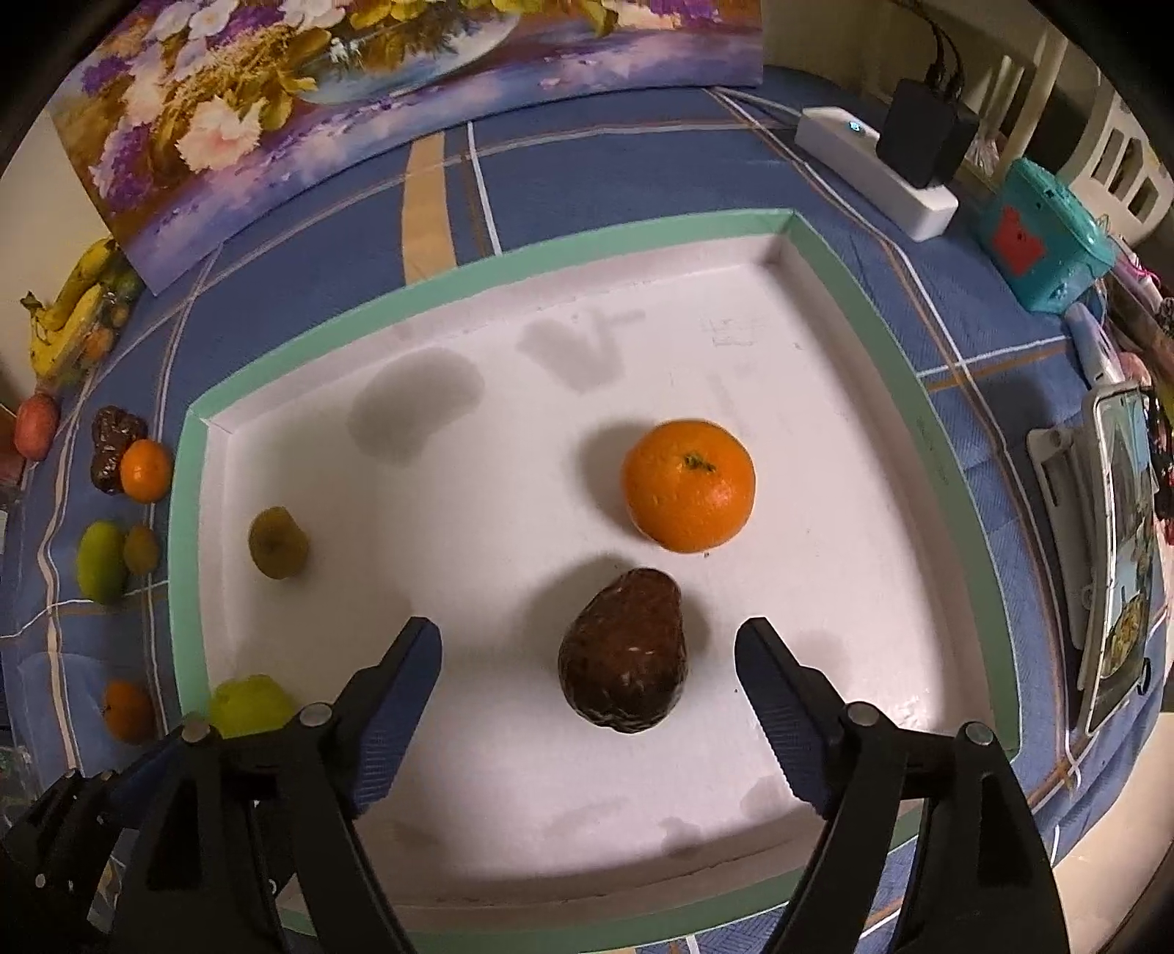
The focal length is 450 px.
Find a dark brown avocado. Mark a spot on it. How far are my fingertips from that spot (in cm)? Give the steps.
Where the fingertips would meet: at (589, 627), depth ≈ 12.9 cm
Dark brown avocado: at (624, 650), depth ≈ 10.6 cm
Forward = object depth - fingertip depth = 10.6 - 12.9 = -2.3 cm
Right of the fingertips ≈ 0.9 cm
Down from the fingertips ≈ 0.0 cm
Straight-line distance = √(forward² + right² + down²) = √((-2.3)² + 0.9² + 0.0²) = 2.5 cm
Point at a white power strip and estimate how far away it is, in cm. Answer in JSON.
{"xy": [874, 173], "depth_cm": 17.3}
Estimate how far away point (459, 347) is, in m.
0.170
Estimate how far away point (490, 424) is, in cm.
15.9
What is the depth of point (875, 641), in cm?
12.4
